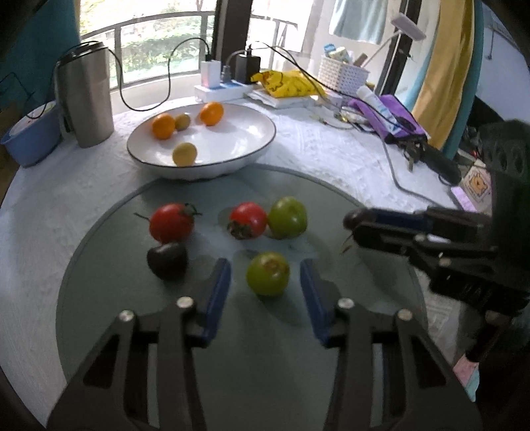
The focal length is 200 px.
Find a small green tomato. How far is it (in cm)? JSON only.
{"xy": [267, 274], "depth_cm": 11.5}
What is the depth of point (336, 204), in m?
0.20
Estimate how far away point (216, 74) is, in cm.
32.5
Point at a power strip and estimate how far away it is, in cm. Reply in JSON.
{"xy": [222, 89], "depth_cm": 33.8}
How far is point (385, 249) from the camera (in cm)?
11.4
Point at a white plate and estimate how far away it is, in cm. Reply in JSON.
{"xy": [232, 165], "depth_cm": 17.4}
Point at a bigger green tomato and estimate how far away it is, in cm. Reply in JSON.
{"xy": [287, 216], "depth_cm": 14.2}
